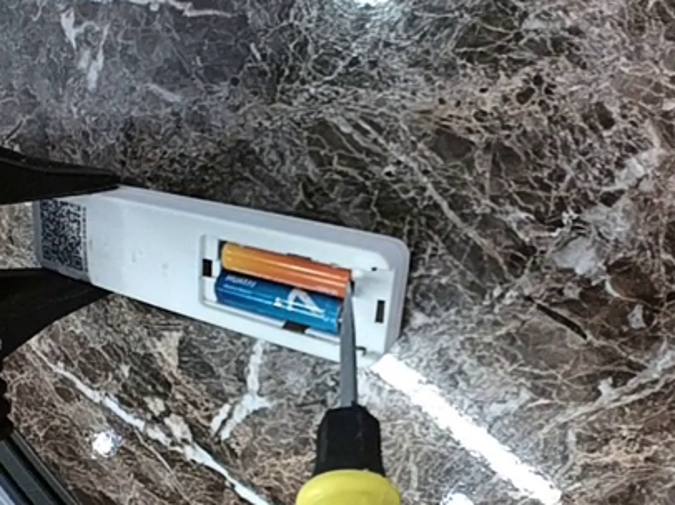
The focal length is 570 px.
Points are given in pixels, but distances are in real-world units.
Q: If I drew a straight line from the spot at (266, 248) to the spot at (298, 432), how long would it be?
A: 7.1 cm
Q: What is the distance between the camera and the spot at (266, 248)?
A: 16.6 cm
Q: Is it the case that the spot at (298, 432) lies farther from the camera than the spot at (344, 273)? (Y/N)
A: Y
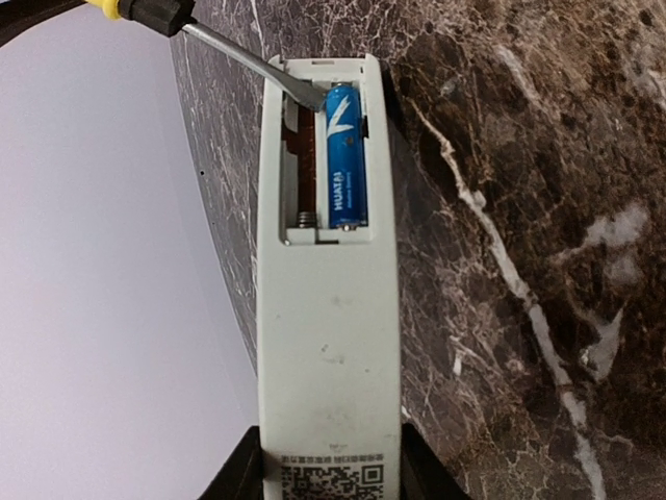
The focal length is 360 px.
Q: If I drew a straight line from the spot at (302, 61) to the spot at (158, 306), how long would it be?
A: 49.6 cm
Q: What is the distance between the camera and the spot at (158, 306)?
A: 50.4 cm
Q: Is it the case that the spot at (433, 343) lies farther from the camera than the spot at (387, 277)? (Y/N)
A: Y
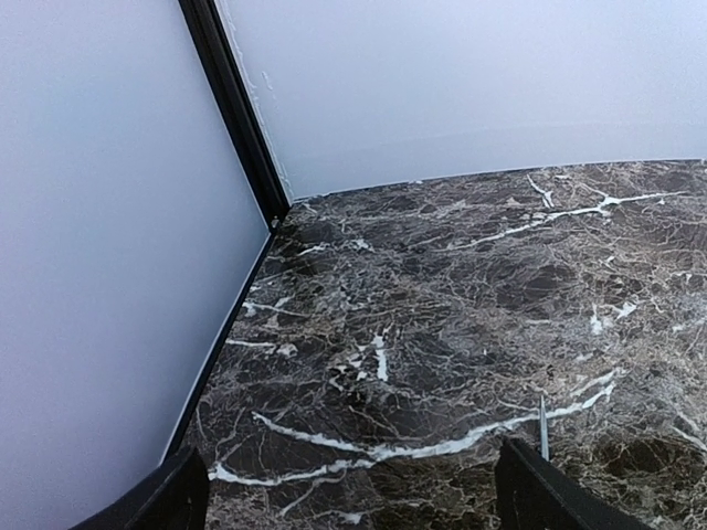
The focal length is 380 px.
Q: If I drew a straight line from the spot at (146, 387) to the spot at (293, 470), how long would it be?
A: 14.5 cm
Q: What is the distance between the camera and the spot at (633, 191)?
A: 30.6 cm
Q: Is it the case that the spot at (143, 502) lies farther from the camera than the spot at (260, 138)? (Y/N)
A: N
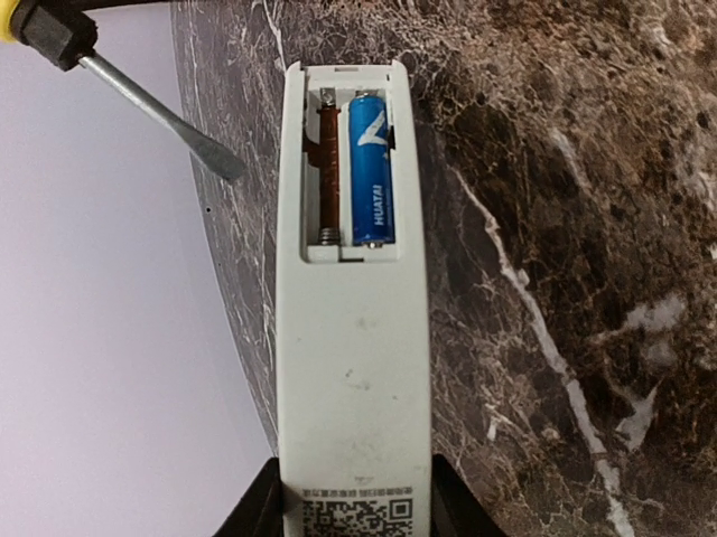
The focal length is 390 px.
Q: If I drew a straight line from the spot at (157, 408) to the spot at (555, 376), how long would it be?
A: 53.3 cm
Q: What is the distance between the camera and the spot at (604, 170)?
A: 7.1 cm
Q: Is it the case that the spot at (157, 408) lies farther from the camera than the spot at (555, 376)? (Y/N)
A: Y
